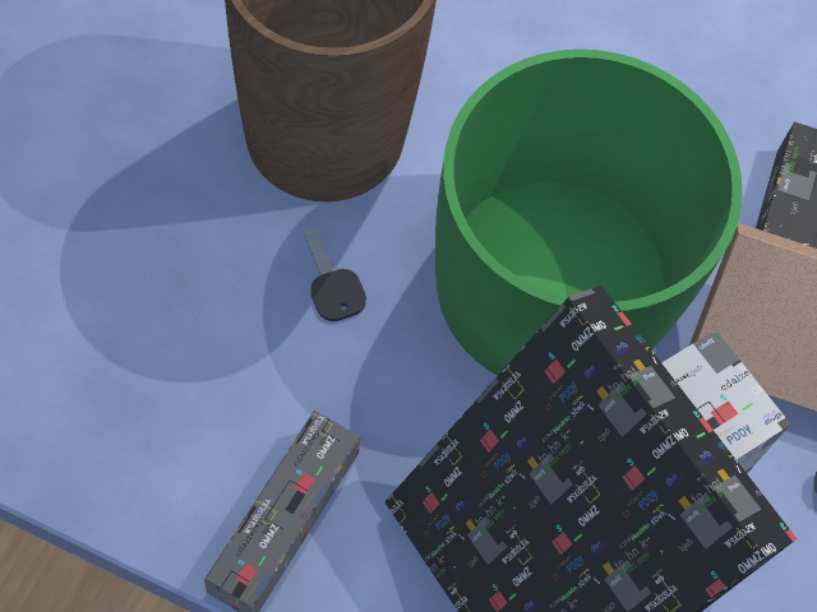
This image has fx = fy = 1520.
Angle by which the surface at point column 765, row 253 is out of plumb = 49 degrees
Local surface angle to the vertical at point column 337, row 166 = 3 degrees
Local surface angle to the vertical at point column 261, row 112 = 3 degrees
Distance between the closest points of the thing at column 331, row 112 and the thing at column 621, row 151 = 32 millimetres
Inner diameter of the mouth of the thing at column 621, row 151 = 127 millimetres
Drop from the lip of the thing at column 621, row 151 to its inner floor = 110 millimetres
